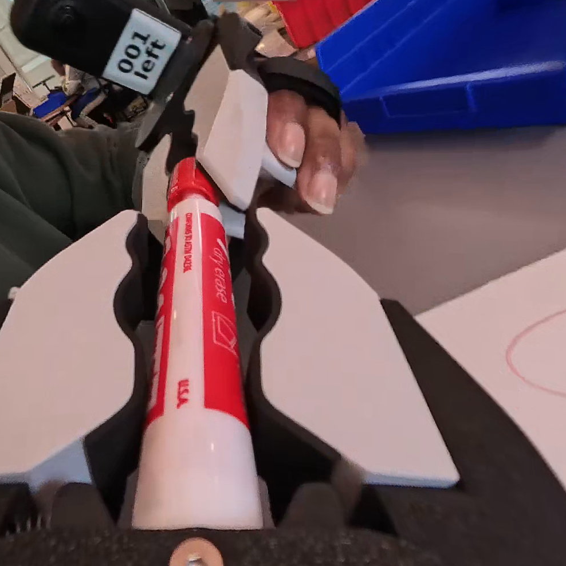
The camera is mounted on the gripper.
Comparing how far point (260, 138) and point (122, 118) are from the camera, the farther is point (122, 118).
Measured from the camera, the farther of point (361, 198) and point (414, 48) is point (414, 48).
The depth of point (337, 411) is 8 centimetres.
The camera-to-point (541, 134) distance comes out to 36 centimetres.
